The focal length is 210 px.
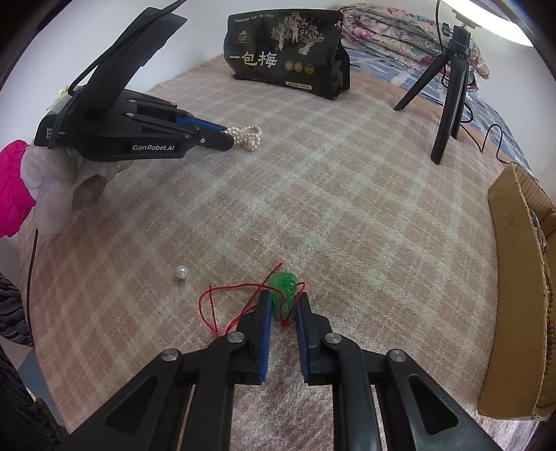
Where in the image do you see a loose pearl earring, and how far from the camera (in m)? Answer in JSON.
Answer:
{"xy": [181, 270], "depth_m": 0.128}

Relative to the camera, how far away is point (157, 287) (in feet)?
0.417

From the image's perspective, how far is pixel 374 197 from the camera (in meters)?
0.160

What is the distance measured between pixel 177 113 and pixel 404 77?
69.3cm

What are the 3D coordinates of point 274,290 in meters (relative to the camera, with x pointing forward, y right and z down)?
(0.122, -0.003, 0.029)

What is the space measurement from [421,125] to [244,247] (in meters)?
0.313

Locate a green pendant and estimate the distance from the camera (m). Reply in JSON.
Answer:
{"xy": [283, 287], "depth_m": 0.122}

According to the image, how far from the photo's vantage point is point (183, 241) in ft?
0.473

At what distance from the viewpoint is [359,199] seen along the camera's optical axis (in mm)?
159

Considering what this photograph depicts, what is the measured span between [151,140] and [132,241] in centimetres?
8.6

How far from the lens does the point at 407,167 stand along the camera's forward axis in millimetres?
181

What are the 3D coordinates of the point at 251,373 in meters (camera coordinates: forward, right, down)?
(0.061, -0.009, 0.044)

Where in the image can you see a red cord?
(208,305)

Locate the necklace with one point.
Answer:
(248,137)

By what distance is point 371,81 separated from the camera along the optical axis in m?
0.319

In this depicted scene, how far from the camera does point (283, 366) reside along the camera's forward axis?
103 mm

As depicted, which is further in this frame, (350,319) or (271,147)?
(271,147)

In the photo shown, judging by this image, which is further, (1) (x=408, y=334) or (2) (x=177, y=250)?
(2) (x=177, y=250)

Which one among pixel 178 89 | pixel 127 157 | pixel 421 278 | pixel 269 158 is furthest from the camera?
pixel 178 89

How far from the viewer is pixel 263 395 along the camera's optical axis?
0.095 meters

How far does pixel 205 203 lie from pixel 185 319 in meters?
0.089
